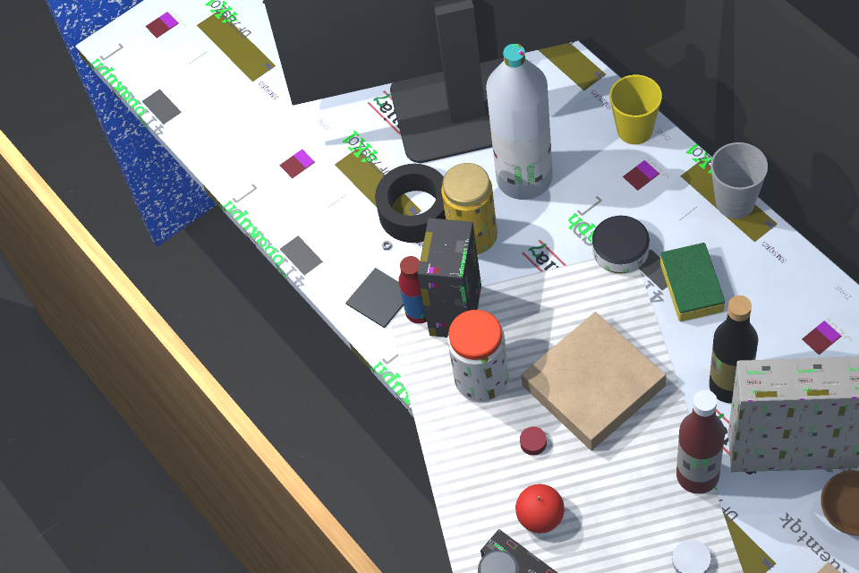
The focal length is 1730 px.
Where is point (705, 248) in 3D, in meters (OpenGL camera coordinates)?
(0.407, 0.056, -2.550)

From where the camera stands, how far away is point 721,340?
233.4cm

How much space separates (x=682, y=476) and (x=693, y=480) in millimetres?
21

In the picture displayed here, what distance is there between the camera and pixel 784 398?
7.245ft

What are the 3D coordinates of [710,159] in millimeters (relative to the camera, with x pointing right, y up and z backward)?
(434, 195, -2666)

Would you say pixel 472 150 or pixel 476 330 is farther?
pixel 472 150

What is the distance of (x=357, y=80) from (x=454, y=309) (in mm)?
408

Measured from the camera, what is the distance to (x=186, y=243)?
11.290ft

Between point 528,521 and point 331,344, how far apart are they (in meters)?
1.024

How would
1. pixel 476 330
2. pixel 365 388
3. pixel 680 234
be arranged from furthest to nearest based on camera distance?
pixel 365 388
pixel 680 234
pixel 476 330

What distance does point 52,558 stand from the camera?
3.127 meters

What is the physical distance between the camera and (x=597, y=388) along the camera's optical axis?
2446mm

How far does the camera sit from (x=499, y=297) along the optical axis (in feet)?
8.456

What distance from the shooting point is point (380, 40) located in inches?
100.94

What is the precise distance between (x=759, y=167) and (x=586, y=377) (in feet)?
1.375

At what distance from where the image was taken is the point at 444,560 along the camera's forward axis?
305.5cm

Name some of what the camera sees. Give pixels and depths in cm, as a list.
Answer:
- cup [635, 107]: 270.1 cm

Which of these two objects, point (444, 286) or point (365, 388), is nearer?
point (444, 286)
